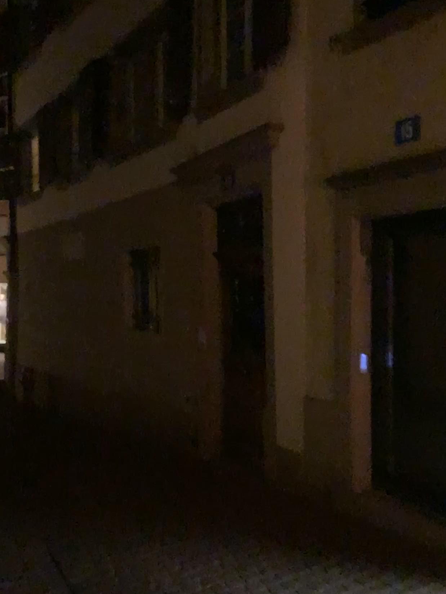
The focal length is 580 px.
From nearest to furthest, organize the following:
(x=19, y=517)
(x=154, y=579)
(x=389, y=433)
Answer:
1. (x=154, y=579)
2. (x=389, y=433)
3. (x=19, y=517)

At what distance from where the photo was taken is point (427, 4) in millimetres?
3516

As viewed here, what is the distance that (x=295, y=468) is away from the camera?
461 centimetres

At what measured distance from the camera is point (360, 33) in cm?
395

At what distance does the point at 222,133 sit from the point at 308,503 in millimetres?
3024

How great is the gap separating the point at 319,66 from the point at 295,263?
147cm

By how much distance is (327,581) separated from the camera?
3214 mm

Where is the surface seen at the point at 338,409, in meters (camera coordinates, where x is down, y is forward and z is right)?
(0.82, 4.25, 0.85)

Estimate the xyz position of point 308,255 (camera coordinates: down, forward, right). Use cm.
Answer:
(-32, 438, 65)

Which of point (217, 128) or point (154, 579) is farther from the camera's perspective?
point (217, 128)

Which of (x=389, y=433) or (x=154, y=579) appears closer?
(x=154, y=579)

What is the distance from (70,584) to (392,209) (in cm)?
305

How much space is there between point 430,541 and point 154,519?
77.4 inches

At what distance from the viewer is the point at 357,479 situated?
4.16 meters

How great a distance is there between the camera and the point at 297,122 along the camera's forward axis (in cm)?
453

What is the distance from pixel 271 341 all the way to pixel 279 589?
2049 mm

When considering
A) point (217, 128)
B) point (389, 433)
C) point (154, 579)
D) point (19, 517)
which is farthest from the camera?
point (217, 128)

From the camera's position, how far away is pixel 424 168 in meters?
3.56

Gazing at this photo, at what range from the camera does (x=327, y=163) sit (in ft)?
14.0

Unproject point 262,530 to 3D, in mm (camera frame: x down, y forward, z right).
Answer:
(1591, 3938, 271)

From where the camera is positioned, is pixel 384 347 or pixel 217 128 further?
pixel 217 128

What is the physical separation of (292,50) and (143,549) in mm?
3727

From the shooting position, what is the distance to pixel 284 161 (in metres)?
4.63
